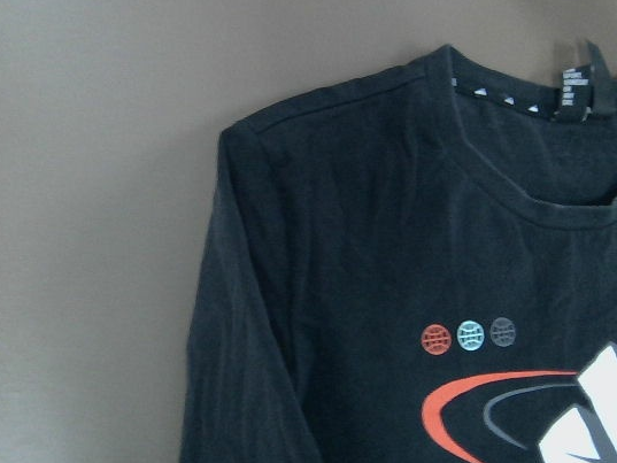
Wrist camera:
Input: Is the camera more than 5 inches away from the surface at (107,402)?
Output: yes
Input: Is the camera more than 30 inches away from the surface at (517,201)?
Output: no
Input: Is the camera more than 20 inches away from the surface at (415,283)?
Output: no
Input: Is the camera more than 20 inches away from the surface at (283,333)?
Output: no
